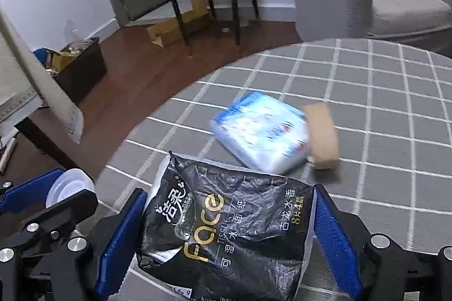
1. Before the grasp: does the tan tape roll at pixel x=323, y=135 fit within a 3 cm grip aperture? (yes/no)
Yes.
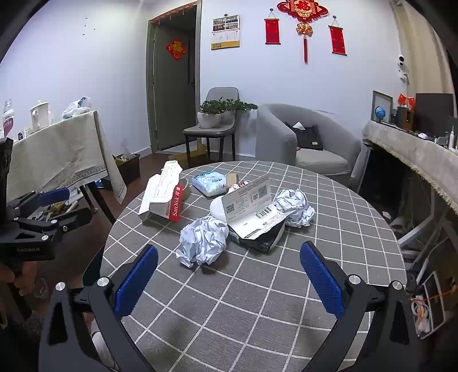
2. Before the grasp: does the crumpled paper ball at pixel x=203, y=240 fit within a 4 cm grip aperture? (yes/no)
No.
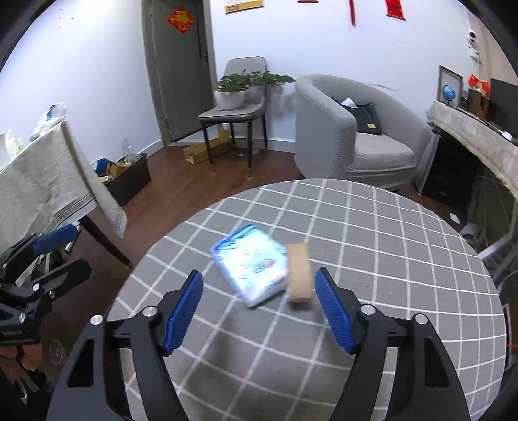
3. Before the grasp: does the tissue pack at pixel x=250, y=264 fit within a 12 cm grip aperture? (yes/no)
Yes.
